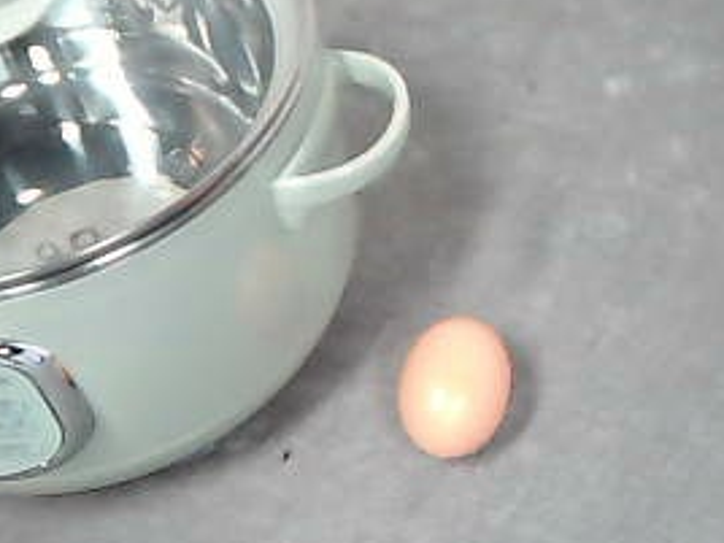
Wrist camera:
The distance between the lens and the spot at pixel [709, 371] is 49 cm.
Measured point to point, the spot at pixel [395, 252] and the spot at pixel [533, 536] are 15 cm apart.
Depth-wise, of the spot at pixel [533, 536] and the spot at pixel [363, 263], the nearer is the spot at pixel [533, 536].
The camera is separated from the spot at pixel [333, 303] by 48 cm.
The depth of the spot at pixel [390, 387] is 50 cm.
